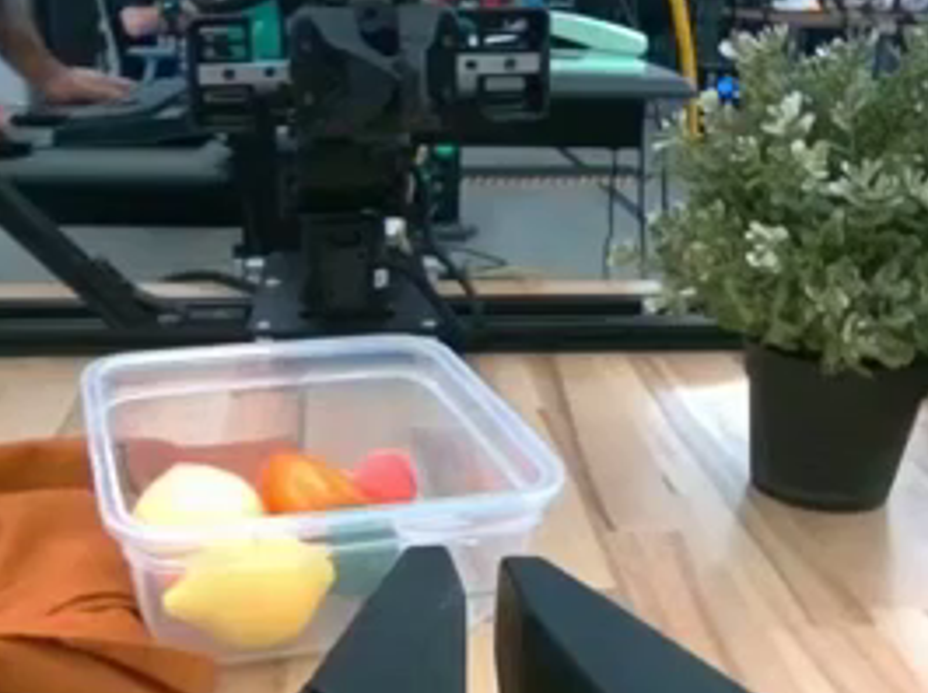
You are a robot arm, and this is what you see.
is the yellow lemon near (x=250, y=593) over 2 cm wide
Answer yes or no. yes
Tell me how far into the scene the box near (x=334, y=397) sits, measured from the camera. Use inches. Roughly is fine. 21 in
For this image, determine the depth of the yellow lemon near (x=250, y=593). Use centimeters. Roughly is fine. 39 cm
